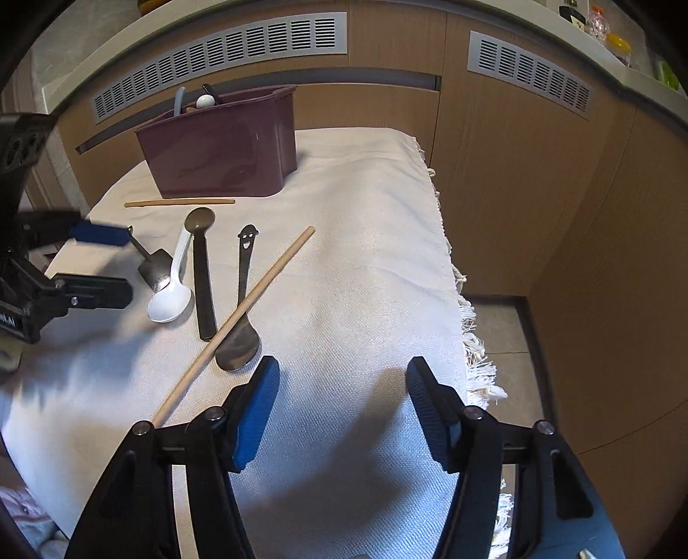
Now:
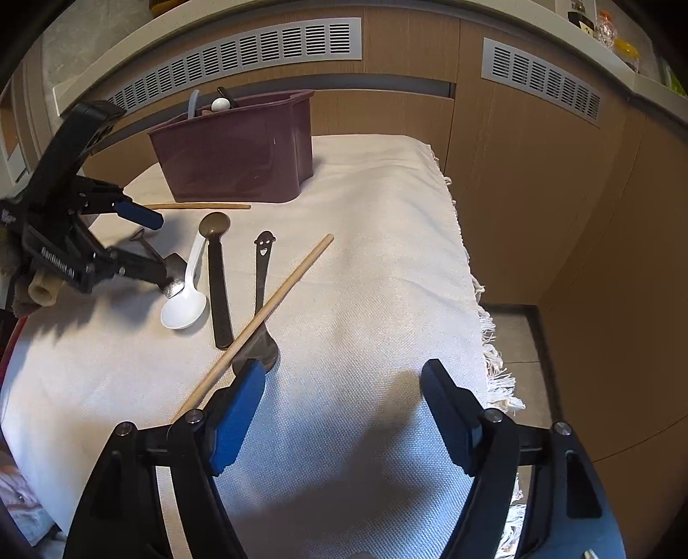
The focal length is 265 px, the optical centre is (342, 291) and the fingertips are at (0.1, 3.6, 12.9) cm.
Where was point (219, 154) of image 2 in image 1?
[203, 150]
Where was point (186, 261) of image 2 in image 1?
[172, 256]
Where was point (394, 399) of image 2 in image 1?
[374, 391]
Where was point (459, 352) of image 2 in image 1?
[439, 342]
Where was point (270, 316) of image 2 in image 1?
[251, 308]
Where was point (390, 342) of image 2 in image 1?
[368, 330]
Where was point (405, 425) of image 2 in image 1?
[389, 421]
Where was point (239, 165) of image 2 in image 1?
[223, 160]
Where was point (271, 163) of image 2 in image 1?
[255, 158]
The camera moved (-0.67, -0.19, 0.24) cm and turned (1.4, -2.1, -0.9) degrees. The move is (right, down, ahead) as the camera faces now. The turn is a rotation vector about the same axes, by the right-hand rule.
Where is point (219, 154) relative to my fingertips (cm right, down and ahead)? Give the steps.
Same point in image 1: (203, 150)
Lens distortion: too large to triangulate
Depth by eye ≈ 21.5 cm
Right of the camera ≈ -12.1 cm
Down from the camera ≈ -13.6 cm
From the fingertips = (right, down, depth) - fingertips = (-12.1, -13.6, 21.5) - (0.1, 3.6, 12.9) = (-12.2, -17.2, 8.6) cm
Is that point where the fingertips would close? no
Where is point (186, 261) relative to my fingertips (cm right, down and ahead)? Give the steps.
Same point in image 1: (172, 256)
Lens distortion: too large to triangulate
Depth by eye ≈ 20.0 cm
Right of the camera ≈ -13.5 cm
Down from the camera ≈ -2.6 cm
From the fingertips = (right, down, depth) - fingertips = (-13.5, -2.6, 20.0) - (0.1, 3.6, 12.9) = (-13.6, -6.2, 7.1) cm
Is that point where the fingertips would close? no
